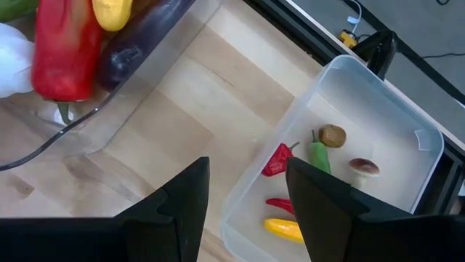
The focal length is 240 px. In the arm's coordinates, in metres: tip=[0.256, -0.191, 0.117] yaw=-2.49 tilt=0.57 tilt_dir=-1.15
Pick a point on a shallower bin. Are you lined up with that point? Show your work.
Shallower bin: pixel (378, 124)
Where the gripper would land: (222, 171)
Offset right in the picture ≈ 0.164 m
Offset up in the picture ≈ 0.050 m
Picture right, in the arm's axes = (cos(yaw), sin(yaw)) = (cos(-2.49), sin(-2.49)) = (-0.795, -0.606)
Picture up, in the arm's axes = (-sin(yaw), cos(yaw)) = (0.606, -0.795)
Move = offset right × picture right + offset up × picture up = 0.164 × (-0.795, -0.606) + 0.050 × (0.606, -0.795) = (-0.100, -0.139) m
Target = tip + move = (0.256, -0.191) + (-0.100, -0.139) = (0.156, -0.330) m
Length of the move = √((-0.100)² + (-0.139)²) = 0.171 m
Lined up (within 0.02 m)? 0.171 ≥ 0.02, so no
